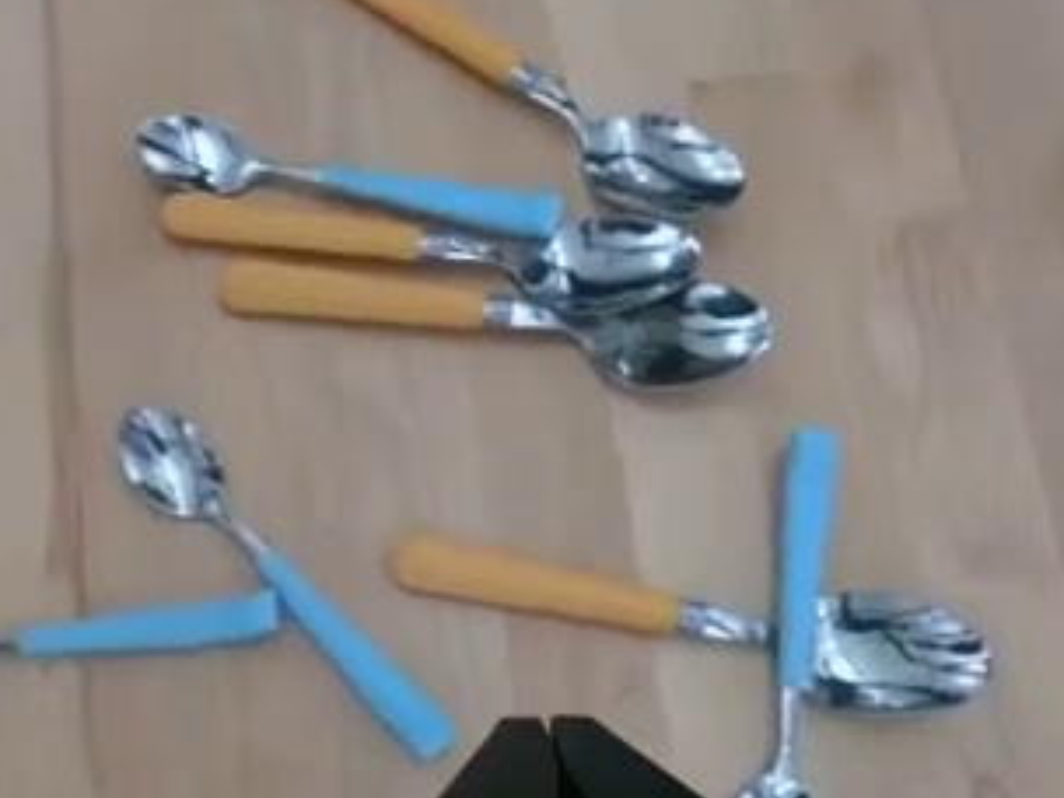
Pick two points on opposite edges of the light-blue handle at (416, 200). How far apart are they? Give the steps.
Real span ~ 8.3 cm
Edges: (335, 192), (561, 216)
Span in the image = sqrt((561 - 335)**2 + (216 - 192)**2) = 227 px
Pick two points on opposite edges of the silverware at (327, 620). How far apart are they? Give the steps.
Real span ~ 15.6 cm
Edges: (125, 417), (451, 744)
Span in the image = sqrt((451 - 125)**2 + (744 - 417)**2) = 462 px
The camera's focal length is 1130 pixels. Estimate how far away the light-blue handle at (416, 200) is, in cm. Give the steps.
Depth = focal length * real span / span in the image = 1130 * 8.3 / 227 = 41.3 cm
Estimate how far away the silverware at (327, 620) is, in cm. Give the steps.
Depth = focal length * real span / span in the image = 1130 * 15.6 / 462 = 38.2 cm
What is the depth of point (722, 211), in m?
0.409
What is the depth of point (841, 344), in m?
0.395
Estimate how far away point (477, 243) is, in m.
0.404
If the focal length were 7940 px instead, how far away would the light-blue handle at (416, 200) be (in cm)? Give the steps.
Depth = focal length * real span / span in the image = 7940 * 8.3 / 227 = 290.3 cm
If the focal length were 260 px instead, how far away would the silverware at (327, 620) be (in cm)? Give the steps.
Depth = focal length * real span / span in the image = 260 * 15.6 / 462 = 8.8 cm
